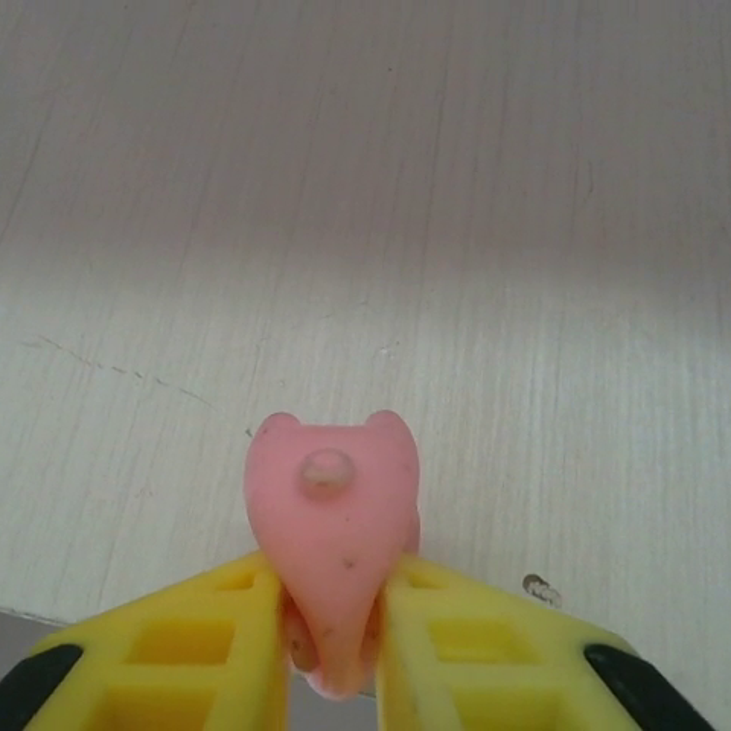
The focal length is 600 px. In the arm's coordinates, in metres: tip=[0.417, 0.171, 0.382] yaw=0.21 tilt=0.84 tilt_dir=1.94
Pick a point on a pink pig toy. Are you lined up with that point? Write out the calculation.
Pink pig toy: at (331, 503)
Where the gripper would land if it went straight down: (333, 579)
Offset right in the image ≈ 0.004 m
Offset up in the image ≈ 0.009 m
Image right, in the arm's axes = (cos(yaw), sin(yaw)) = (cos(0.21), sin(0.21)) = (0.978, 0.208)
Image up, in the arm's axes = (-sin(yaw), cos(yaw)) = (-0.208, 0.978)
Move = offset right × image right + offset up × image up = 0.004 × (0.978, 0.208) + 0.009 × (-0.208, 0.978) = (0.002, 0.010) m
New position = tip + move = (0.417, 0.171) + (0.002, 0.010) = (0.419, 0.181) m
Distance to move = √(0.002² + 0.010²) = 0.010 m
Lined up (within 0.02 m)? 0.010 < 0.02, so yes
